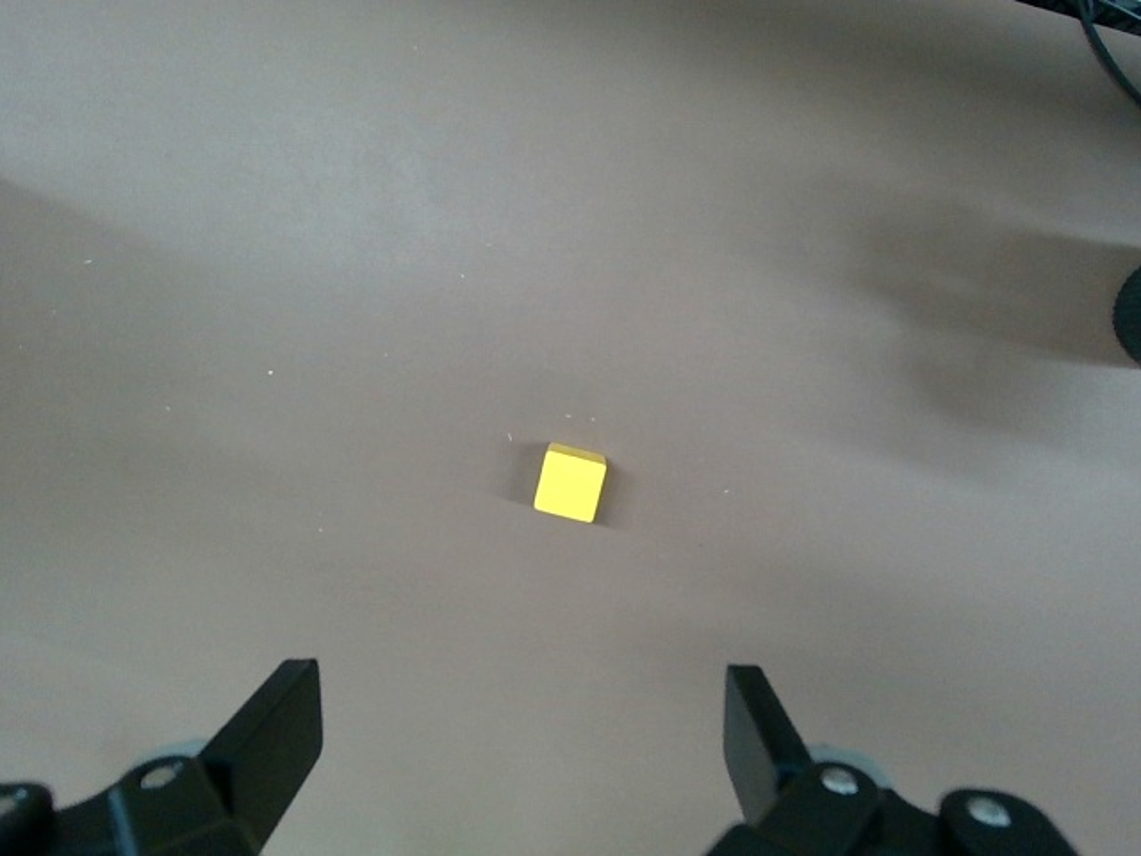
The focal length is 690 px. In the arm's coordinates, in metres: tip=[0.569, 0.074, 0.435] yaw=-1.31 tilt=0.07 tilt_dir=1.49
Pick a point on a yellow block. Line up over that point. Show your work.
Yellow block: at (573, 473)
Going straight down, the gripper lands at: (589, 460)
Error right in the image ~ -0.013 m
Error up in the image ~ -0.010 m
Image right, in the arm's axes = (cos(yaw), sin(yaw)) = (cos(-1.31), sin(-1.31)) = (0.258, -0.966)
Image up, in the arm's axes = (-sin(yaw), cos(yaw)) = (0.966, 0.258)
Move = error right * image right + error up * image up = -0.013 * (0.258, -0.966) + (-0.010) * (0.966, 0.258) = (-0.013, 0.010) m
New position = tip + move = (0.569, 0.074) + (-0.013, 0.010) = (0.556, 0.084) m
Distance to move = sqrt((-0.013)**2 + 0.010**2) = 0.016 m
Lined up before moving (within 0.02 m)? 0.016 < 0.02, so yes
